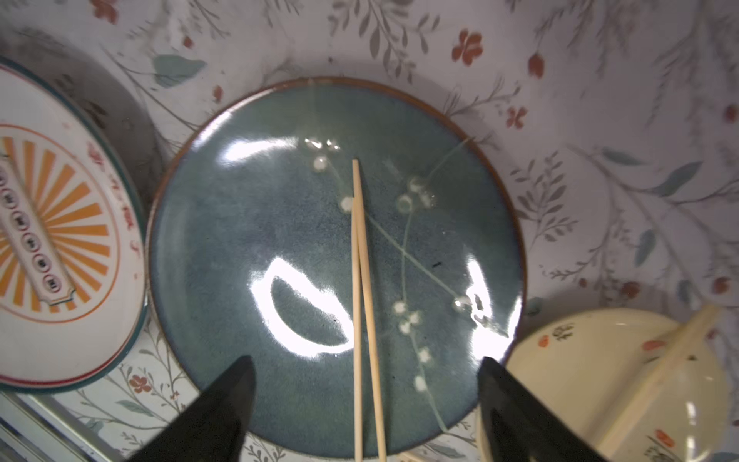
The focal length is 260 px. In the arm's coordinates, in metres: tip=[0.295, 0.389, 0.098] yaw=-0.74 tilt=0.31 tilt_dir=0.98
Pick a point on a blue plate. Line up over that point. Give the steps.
Blue plate: at (239, 239)
Going straight down, the gripper lands at: (373, 295)
Error right in the image ≈ -0.082 m
Error up in the image ≈ 0.032 m
Image right, in the arm's axes = (cos(yaw), sin(yaw)) = (cos(-0.74), sin(-0.74)) = (0.738, -0.674)
Image up, in the arm's axes = (-sin(yaw), cos(yaw)) = (0.674, 0.738)
Move = error right * image right + error up * image up = -0.082 * (0.738, -0.674) + 0.032 * (0.674, 0.738) = (-0.039, 0.079) m
Target = tip + move = (0.295, 0.389) + (-0.039, 0.079) = (0.256, 0.468) m
Length of the move = sqrt((-0.039)^2 + 0.079^2) = 0.088 m
Lined up before the move (within 0.02 m)? 0.088 >= 0.02, so no
